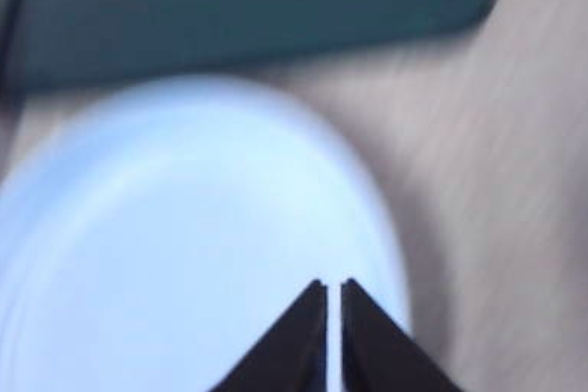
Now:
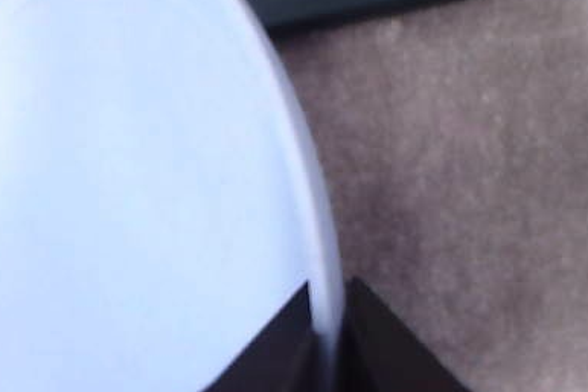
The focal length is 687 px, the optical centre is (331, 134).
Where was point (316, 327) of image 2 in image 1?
on the gripper
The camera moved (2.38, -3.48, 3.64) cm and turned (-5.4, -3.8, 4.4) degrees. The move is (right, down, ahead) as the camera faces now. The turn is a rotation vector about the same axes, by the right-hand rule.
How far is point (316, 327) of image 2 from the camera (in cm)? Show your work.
In image 1: it moves with the camera, so can't triangulate
Depth ≈ 10.2 cm
